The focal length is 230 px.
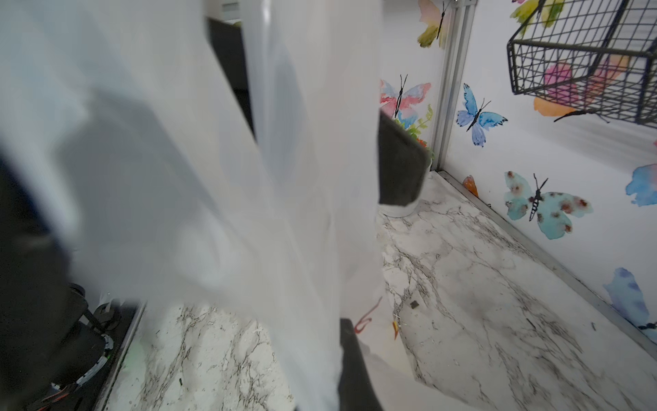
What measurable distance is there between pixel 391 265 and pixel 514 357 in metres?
0.197

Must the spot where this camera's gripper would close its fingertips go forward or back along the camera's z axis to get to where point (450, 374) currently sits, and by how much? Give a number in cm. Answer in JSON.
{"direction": "forward", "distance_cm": 20.0}

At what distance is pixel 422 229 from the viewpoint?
48.5 cm

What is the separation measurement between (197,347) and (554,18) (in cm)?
71.5

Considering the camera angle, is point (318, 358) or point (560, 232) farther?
point (560, 232)

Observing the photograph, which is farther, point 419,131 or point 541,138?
point 419,131

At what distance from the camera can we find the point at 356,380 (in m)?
0.065

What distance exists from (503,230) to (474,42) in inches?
14.51

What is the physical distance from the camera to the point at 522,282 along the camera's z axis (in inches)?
14.80

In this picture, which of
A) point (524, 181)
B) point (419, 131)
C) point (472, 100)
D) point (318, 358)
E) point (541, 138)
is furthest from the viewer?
point (419, 131)

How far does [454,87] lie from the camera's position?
1.789ft

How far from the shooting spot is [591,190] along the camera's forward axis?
348 millimetres

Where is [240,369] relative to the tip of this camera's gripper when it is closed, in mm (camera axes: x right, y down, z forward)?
(-129, 169, 233)

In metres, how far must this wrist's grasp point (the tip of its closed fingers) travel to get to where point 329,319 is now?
0.027

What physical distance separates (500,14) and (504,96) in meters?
0.133

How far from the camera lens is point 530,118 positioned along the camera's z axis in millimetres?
410

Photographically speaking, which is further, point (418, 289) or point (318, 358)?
point (418, 289)

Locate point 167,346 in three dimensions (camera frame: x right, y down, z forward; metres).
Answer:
(-0.260, 0.211, 0.365)

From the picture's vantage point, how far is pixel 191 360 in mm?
346

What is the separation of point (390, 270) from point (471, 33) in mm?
488

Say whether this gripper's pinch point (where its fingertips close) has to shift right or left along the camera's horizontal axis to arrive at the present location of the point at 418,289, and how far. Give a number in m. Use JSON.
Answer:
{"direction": "right", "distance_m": 0.148}

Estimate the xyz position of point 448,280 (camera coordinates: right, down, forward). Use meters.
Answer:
(0.202, 0.121, 0.393)

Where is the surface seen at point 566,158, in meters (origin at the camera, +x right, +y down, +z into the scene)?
(0.383, -0.069, 0.372)

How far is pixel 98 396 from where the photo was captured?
0.321m

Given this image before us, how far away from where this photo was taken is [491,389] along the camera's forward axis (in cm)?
27.9

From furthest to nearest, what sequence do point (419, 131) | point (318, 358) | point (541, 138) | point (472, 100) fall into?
point (419, 131) → point (472, 100) → point (541, 138) → point (318, 358)

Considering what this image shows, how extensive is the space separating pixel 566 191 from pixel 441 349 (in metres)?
0.322
